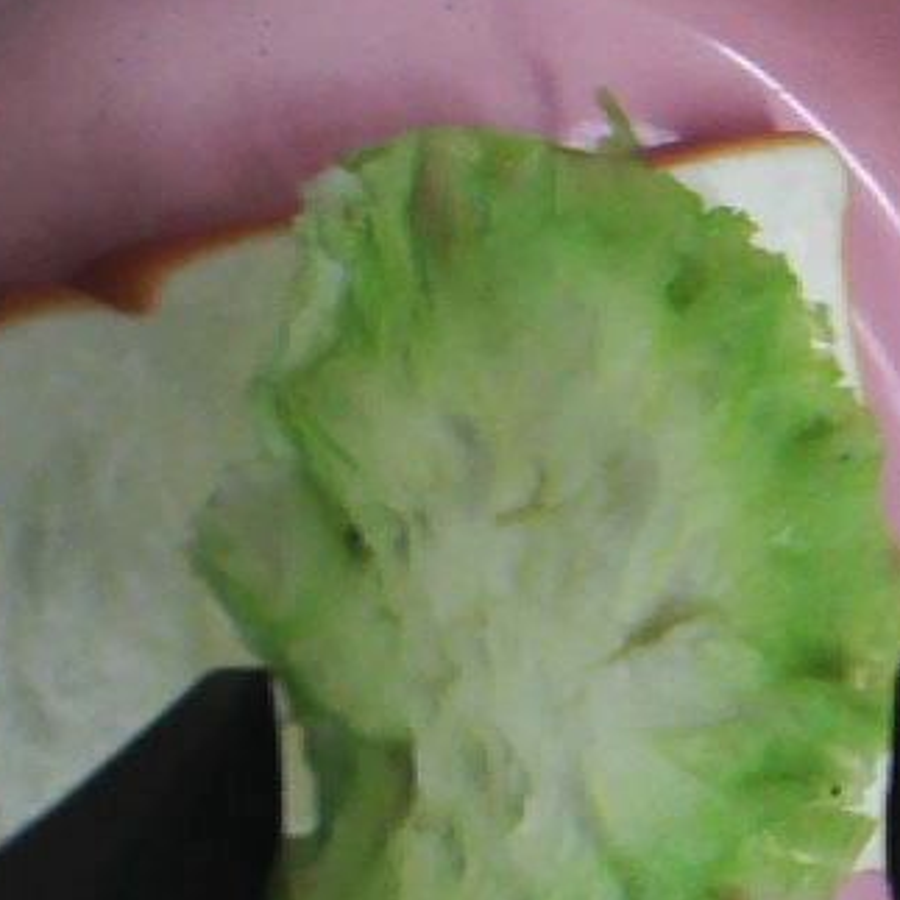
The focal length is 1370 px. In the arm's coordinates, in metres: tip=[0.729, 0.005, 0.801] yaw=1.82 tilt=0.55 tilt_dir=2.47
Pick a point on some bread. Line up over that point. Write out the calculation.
Bread: pixel (29, 600)
Going straight down, the gripper lands at: (359, 629)
Offset right in the picture ≈ -0.040 m
Offset up in the picture ≈ 0.009 m
Picture right, in the arm's axes = (cos(yaw), sin(yaw)) = (cos(1.82), sin(1.82)) = (-0.247, 0.969)
Picture up, in the arm's axes = (-sin(yaw), cos(yaw)) = (-0.969, -0.247)
Move = offset right * picture right + offset up * picture up = -0.040 * (-0.247, 0.969) + 0.009 * (-0.969, -0.247) = (0.001, -0.041) m
Goal = tip + move = (0.729, 0.005) + (0.001, -0.041) = (0.730, -0.036) m
Length of the move = sqrt(0.001^2 + (-0.041)^2) = 0.041 m
Lined up to begin with (within 0.02 m)? 0.041 >= 0.02, so no
